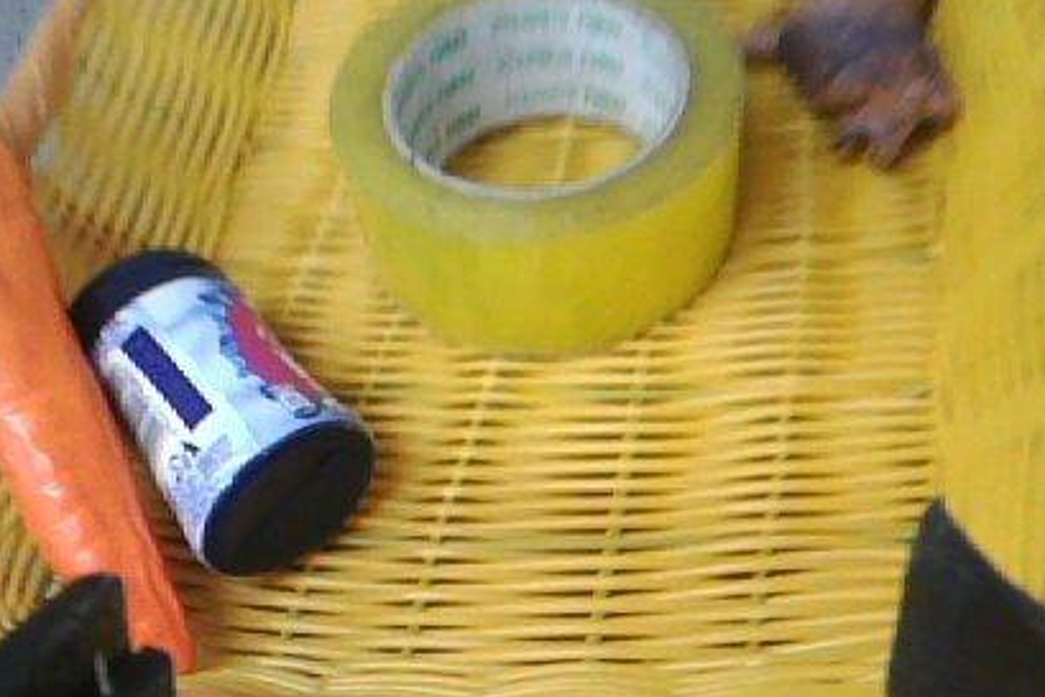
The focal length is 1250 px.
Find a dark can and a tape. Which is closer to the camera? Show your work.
Dark can: at (261, 460), depth ≈ 27.6 cm
Tape: at (512, 269), depth ≈ 30.9 cm
Comparison: 27.6 < 30.9
Answer: dark can
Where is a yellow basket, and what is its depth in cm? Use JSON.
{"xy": [614, 575], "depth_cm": 29.6}
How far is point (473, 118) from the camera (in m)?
0.382
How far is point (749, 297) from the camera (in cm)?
34.1
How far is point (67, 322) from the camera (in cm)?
29.8
